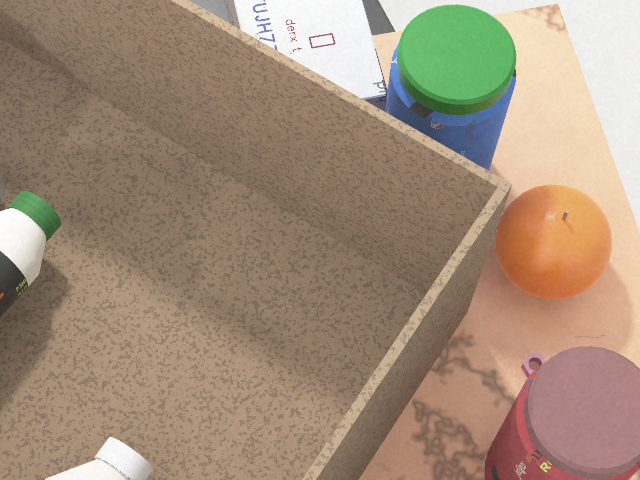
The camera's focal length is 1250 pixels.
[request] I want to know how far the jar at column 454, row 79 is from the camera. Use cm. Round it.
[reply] 67
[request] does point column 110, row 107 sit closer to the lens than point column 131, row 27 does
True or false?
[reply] false
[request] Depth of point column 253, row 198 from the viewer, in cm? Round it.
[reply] 79
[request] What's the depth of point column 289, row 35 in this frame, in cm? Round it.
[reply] 76
